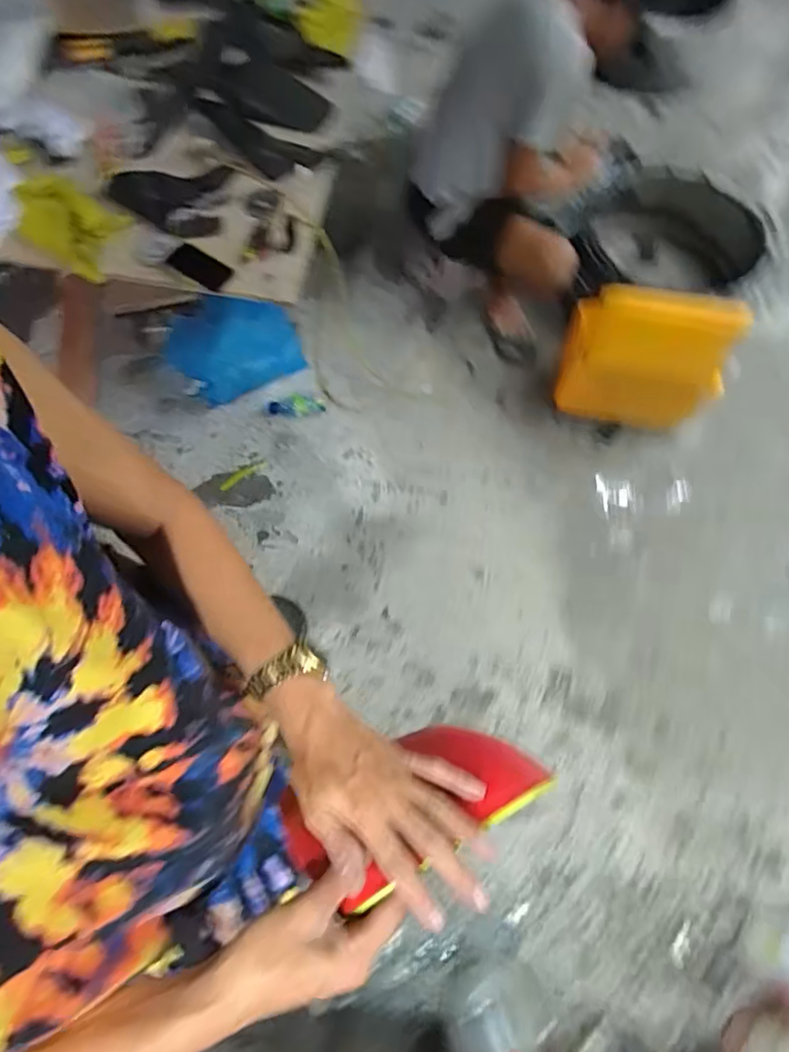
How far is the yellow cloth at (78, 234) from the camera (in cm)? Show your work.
Edges: (14, 190), (104, 250)
Real size across the line of sight ~ 26.5 cm
Size in pixels = sqrt((104 - 14)**2 + (250 - 190)**2) = 108 px
Focal length ~ 570 px
Depth = focal length * real size / size in pixels = 570 * 26.5 / 108 = 139.9 cm
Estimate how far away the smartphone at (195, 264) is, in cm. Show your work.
Edges: (172, 251), (226, 283)
Real size across the line of sight ~ 15.4 cm
Size in pixels = sqrt((226 - 172)**2 + (283 - 251)**2) = 63 px
Depth = focal length * real size / size in pixels = 570 * 15.4 / 63 = 139.3 cm
